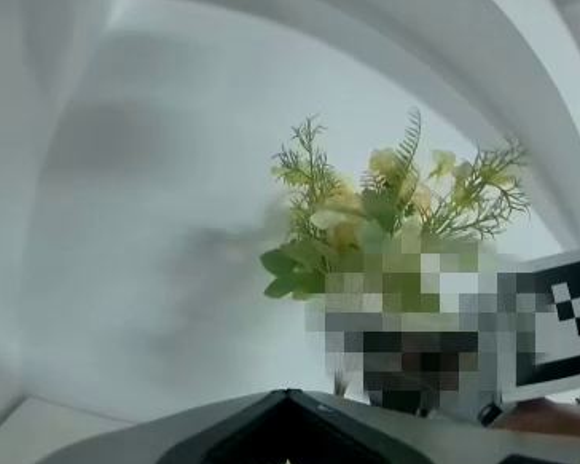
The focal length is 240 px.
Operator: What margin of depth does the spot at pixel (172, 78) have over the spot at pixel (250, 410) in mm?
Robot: 181
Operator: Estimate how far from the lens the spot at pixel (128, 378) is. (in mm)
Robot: 222
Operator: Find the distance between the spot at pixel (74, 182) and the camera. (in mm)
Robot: 217
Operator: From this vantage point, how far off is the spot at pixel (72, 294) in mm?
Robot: 210
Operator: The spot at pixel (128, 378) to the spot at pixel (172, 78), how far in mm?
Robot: 366
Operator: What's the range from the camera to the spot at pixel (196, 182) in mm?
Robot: 260
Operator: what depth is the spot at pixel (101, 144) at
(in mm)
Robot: 228
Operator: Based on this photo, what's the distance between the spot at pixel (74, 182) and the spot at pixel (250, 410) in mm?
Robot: 298
